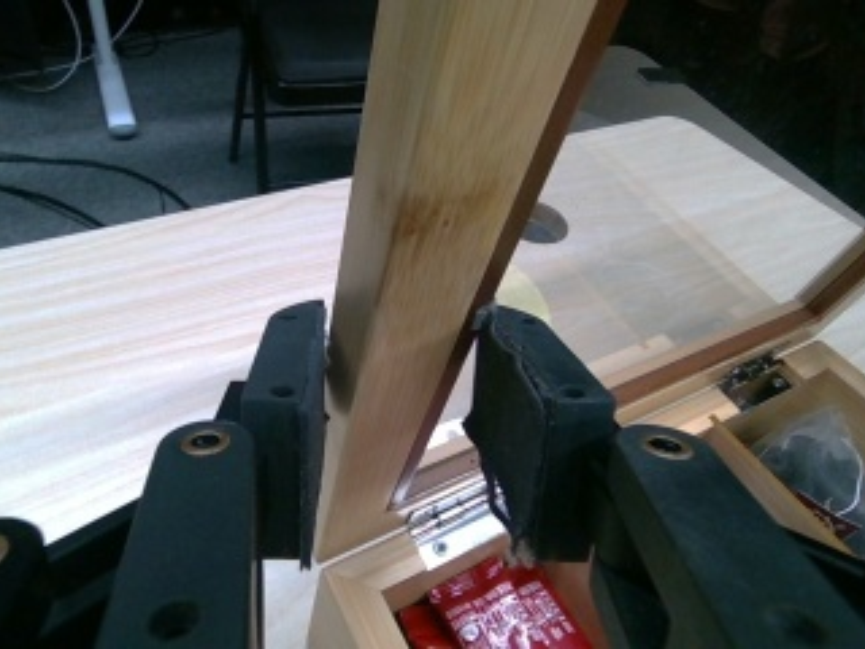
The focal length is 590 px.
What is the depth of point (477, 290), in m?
0.088
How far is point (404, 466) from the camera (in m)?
0.141
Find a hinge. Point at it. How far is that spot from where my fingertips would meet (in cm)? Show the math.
Where the fingertips would meet: at (403, 363), depth ~ 11.4 cm
Hinge: at (752, 382), depth ~ 22.4 cm
Ahead = object depth - fingertip depth = 22.4 - 11.4 = 11.0 cm
Right of the fingertips ~ 14.4 cm
Down from the fingertips ~ 1.5 cm
Total distance = sqrt(ahead**2 + right**2 + down**2) = sqrt(11.0**2 + 14.4**2 + 1.5**2) = 18.2 cm
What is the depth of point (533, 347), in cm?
8.9
